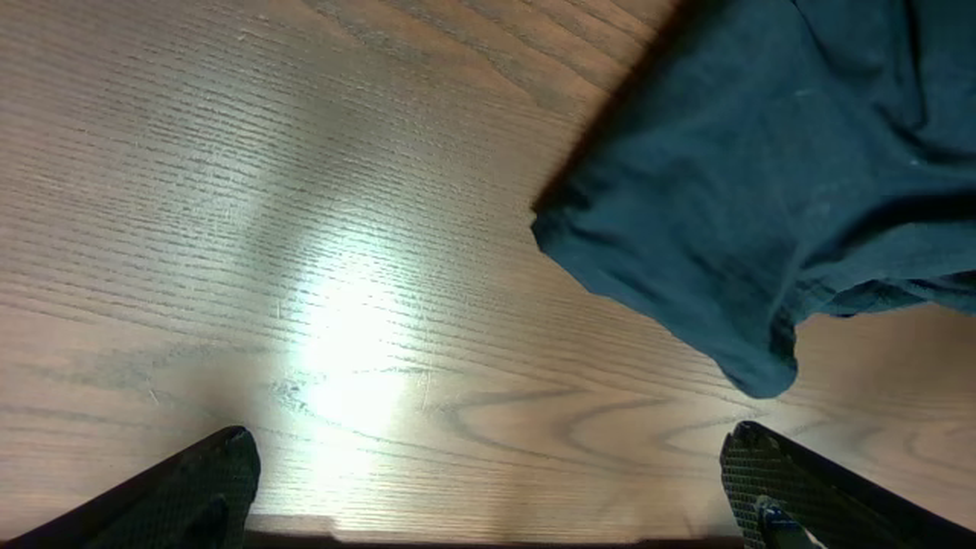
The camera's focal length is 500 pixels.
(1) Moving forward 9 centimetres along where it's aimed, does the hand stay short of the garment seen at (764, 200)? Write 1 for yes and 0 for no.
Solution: 1
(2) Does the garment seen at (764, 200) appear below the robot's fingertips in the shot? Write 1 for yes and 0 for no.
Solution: 0
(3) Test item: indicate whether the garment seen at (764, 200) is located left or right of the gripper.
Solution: right
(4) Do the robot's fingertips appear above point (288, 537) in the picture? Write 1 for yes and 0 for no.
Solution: 1
